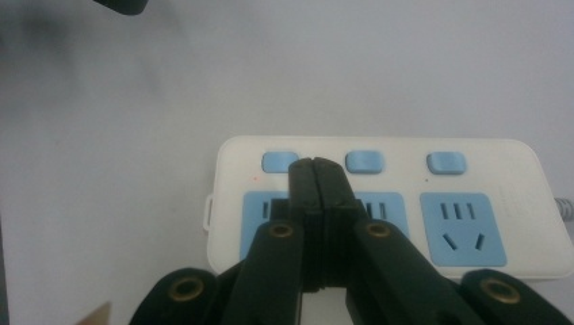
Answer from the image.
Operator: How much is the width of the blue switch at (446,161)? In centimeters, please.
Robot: 1.1 cm
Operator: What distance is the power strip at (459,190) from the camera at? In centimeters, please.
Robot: Looks like 14.3 cm.
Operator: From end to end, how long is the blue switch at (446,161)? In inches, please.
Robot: around 0.8 in
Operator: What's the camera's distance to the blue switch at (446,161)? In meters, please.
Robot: Maybe 0.147 m.
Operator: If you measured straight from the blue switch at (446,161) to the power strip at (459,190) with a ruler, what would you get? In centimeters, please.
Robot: Close to 1.5 cm.
